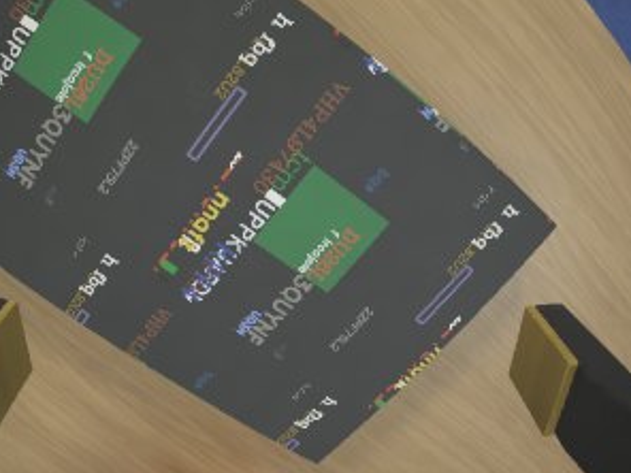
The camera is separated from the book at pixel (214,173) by 204 mm.
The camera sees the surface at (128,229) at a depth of 211 mm.
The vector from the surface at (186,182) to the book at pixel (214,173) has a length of 11 mm.
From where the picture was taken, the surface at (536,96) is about 230 mm away.
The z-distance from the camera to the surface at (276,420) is 250 mm.
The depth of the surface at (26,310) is 256 mm.
